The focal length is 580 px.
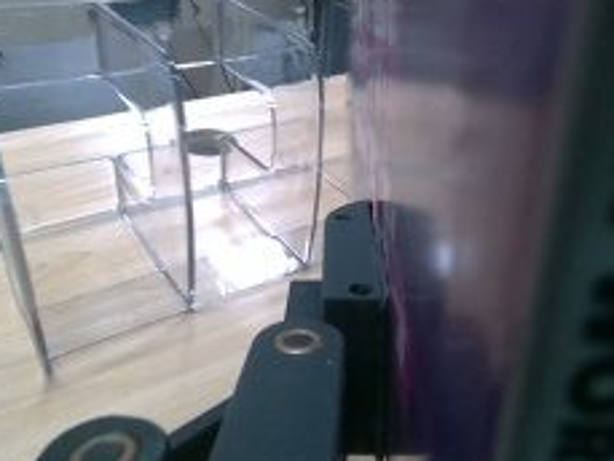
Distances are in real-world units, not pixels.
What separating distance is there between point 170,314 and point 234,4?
0.21 metres

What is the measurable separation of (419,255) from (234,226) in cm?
34.4

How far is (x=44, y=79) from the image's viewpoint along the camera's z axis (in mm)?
350

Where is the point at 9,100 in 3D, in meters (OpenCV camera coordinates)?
(-0.173, -0.076, 0.346)

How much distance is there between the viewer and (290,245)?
39.9 centimetres

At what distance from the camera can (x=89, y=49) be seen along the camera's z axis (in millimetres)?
352

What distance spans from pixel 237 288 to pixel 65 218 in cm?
13.5

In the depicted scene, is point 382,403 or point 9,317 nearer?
point 382,403

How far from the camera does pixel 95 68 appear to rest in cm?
35.9

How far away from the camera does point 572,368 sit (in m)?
0.04

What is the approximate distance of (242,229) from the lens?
1.346 feet

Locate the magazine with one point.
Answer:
[521,164]

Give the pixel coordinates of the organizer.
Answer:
[146, 164]

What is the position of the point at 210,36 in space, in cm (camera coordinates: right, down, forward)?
(-6.5, -13.3, 39.7)

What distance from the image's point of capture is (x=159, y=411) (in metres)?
0.28

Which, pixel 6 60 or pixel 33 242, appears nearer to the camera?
pixel 6 60

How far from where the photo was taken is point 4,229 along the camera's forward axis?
0.25m

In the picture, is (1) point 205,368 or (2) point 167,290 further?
(2) point 167,290

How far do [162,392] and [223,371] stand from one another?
1.27 inches
